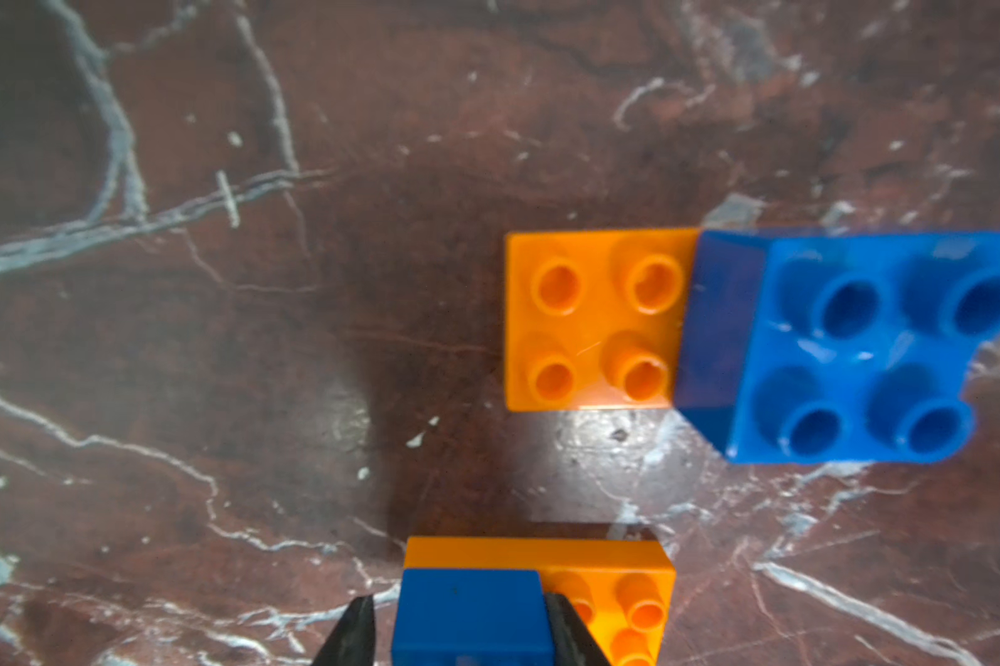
[request] Determine the physical width of the orange lego brick located at <596, 288>. Use cm. Just the number.
[reply] 3.2
